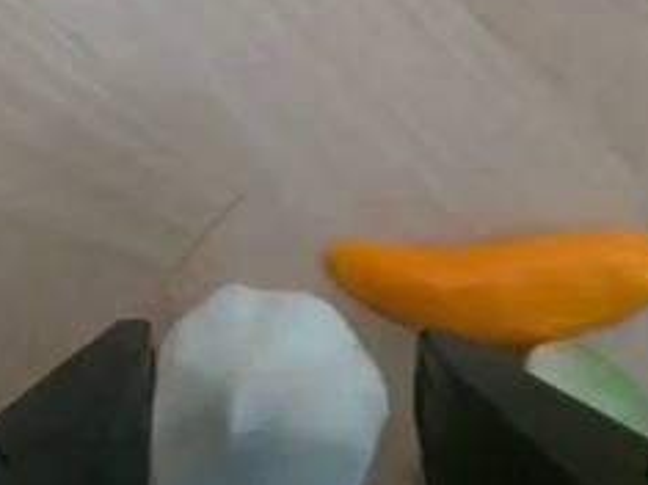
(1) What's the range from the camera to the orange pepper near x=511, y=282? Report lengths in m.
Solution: 0.143 m
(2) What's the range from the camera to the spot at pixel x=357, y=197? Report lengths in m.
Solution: 0.147 m
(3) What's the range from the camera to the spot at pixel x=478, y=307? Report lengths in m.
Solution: 0.143 m
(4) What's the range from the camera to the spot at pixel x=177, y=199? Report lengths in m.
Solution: 0.141 m
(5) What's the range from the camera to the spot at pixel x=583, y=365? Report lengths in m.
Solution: 0.144 m
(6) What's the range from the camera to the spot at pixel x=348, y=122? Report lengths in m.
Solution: 0.146 m
